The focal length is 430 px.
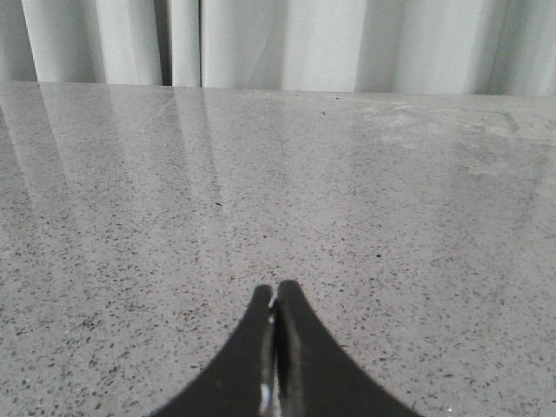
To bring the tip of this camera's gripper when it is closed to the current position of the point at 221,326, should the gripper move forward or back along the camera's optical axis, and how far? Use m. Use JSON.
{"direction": "forward", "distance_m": 0.099}

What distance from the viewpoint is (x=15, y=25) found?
2.152 feet

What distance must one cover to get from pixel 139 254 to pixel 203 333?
0.08 meters

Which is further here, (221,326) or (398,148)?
(398,148)

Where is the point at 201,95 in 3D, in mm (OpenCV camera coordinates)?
(-105, -145, 608)

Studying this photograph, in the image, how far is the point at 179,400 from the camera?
0.212 feet

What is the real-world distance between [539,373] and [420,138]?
30.8 centimetres

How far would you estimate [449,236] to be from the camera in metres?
0.29

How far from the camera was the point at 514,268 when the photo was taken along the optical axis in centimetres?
26.0

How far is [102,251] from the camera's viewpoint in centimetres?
27.1

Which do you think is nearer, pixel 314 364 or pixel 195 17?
pixel 314 364

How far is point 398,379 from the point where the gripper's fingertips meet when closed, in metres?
0.10

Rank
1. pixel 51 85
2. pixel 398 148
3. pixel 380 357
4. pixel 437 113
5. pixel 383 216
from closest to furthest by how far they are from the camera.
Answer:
pixel 380 357
pixel 383 216
pixel 398 148
pixel 437 113
pixel 51 85

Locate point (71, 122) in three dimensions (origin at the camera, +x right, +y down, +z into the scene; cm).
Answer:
(-23.4, -8.7, 49.6)

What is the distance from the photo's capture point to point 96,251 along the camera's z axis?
271mm

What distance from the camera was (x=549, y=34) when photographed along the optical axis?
58.3cm

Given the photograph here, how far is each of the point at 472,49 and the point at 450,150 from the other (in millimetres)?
245

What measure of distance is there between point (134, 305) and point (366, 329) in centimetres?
12.1

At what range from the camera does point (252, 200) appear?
0.34 metres

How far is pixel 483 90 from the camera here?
0.64 metres

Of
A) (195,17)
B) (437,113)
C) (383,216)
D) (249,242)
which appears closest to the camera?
(249,242)

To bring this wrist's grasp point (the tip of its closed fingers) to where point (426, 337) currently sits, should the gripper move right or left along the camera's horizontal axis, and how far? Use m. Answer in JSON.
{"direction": "right", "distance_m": 0.071}

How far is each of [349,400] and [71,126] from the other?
1.637ft

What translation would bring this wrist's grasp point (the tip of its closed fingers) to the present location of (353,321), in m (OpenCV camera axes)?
(0.037, 0.031, 0.103)

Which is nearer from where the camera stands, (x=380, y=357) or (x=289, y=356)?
(x=289, y=356)

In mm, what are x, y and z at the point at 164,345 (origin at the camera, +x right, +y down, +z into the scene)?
(-52, 70, 204)
